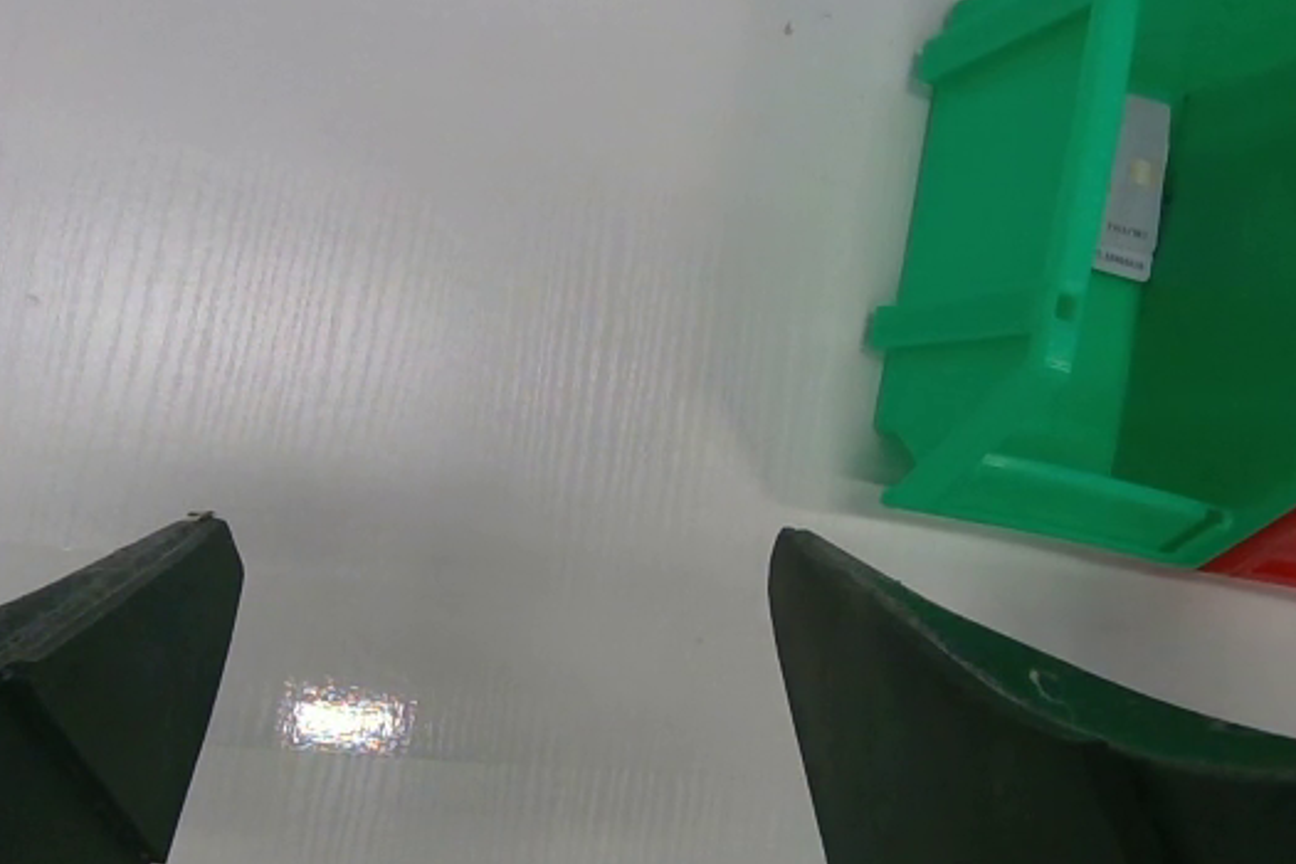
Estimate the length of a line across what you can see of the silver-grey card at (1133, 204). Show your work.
True size ≈ 6.3 cm
Opposite edges: (1121, 277), (1151, 99)
Apparent size = √((1151 - 1121)² + (277 - 99)²) = 181 px
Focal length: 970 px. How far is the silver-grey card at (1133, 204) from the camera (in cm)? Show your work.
Depth = focal length · true size / apparent size = 970 · 6.3 / 181 = 33.8 cm
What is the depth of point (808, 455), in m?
0.307
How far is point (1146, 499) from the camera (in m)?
0.283
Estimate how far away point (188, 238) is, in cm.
25.5
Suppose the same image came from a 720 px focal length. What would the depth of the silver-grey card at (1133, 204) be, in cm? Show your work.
Depth = focal length · true size / apparent size = 720 · 6.3 / 181 = 25.1 cm
